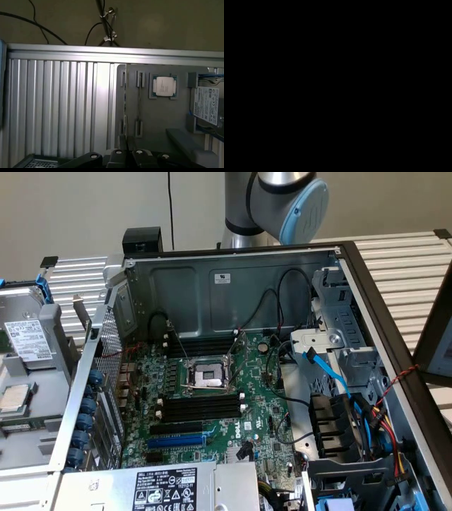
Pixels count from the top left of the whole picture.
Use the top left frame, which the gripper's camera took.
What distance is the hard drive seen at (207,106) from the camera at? 26.5 cm
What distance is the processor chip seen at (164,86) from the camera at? 32.5 cm
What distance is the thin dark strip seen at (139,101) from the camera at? 34.1 cm
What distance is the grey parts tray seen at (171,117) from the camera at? 34.0 cm
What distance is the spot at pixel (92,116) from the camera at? 35.9 cm
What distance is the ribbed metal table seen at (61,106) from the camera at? 36.1 cm
